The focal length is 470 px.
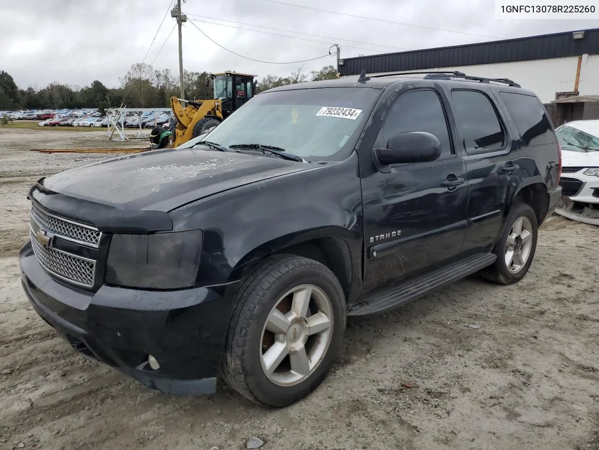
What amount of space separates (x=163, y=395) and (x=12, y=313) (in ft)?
5.83

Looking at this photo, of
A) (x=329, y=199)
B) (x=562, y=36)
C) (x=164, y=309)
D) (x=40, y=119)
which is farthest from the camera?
(x=40, y=119)

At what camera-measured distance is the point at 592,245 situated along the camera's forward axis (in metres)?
6.10

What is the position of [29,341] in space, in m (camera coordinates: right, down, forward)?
(-1.89, 0.82, 3.30)

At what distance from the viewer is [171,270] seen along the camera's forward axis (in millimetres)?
2153

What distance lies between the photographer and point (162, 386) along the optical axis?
7.45 ft

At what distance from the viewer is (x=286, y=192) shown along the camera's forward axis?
8.25ft

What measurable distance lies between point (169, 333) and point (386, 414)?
1287 mm

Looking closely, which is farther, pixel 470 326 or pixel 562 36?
pixel 562 36

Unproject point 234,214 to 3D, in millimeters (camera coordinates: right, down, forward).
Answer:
(-315, -52, 2294)

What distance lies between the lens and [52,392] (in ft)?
9.00

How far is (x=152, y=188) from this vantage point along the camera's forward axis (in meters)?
2.45

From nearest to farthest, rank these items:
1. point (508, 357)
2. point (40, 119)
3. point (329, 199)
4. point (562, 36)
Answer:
point (329, 199), point (508, 357), point (562, 36), point (40, 119)

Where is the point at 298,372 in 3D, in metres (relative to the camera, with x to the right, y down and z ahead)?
(0.00, 0.83, 2.65)

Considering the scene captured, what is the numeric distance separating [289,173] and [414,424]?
4.99 feet

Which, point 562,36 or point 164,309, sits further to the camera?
point 562,36

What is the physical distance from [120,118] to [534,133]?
2321 cm

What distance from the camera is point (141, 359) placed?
2.26m

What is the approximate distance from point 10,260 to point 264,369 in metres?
3.81

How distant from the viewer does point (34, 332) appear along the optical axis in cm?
341

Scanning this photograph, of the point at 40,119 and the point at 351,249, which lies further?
the point at 40,119

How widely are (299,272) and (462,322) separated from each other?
1957 mm

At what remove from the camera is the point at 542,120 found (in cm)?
472
